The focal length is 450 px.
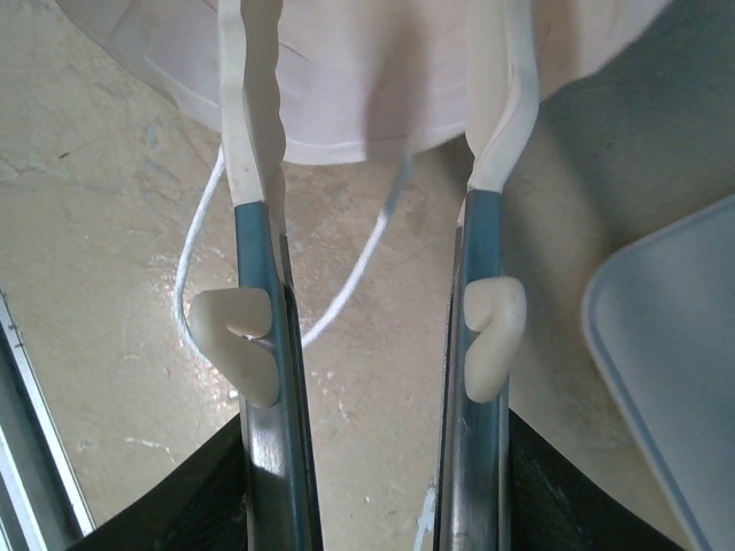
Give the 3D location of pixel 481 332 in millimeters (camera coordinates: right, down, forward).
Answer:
(19, 10, 75)

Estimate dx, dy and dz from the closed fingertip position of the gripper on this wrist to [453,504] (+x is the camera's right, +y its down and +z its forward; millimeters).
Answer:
(12, 4, -25)

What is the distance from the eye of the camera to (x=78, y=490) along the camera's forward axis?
0.224 m

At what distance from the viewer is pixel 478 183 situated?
0.083 metres

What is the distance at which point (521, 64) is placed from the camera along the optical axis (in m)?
0.085

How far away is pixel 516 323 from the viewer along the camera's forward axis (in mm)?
71

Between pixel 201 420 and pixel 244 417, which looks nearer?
pixel 244 417

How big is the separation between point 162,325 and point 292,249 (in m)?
0.076

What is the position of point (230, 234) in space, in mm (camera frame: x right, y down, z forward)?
(-70, -19, 228)

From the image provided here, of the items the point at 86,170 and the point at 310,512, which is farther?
the point at 86,170

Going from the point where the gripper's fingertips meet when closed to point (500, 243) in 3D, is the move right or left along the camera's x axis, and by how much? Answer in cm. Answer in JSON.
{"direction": "right", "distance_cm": 2.2}

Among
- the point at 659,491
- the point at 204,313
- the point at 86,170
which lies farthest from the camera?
the point at 86,170

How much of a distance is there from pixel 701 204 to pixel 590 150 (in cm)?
5.7

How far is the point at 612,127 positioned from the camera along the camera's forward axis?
0.218 m

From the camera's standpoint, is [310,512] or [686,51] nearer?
[310,512]

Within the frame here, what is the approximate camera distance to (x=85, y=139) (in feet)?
0.780

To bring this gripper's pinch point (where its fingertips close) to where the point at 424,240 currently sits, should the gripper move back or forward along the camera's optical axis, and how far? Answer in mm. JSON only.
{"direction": "forward", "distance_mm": 125}

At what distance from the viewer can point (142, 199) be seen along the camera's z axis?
0.233 meters

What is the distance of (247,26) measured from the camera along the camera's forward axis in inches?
3.58

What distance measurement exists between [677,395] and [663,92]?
0.145 metres

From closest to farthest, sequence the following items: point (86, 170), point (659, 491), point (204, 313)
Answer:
point (204, 313)
point (659, 491)
point (86, 170)

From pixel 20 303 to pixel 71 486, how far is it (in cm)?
9.8

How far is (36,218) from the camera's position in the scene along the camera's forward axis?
0.236 metres

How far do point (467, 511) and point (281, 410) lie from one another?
0.034 m

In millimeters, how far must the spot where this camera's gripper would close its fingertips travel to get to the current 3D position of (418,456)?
131

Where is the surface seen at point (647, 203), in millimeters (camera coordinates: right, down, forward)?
(134, -33, 214)

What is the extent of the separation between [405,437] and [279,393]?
0.152 meters
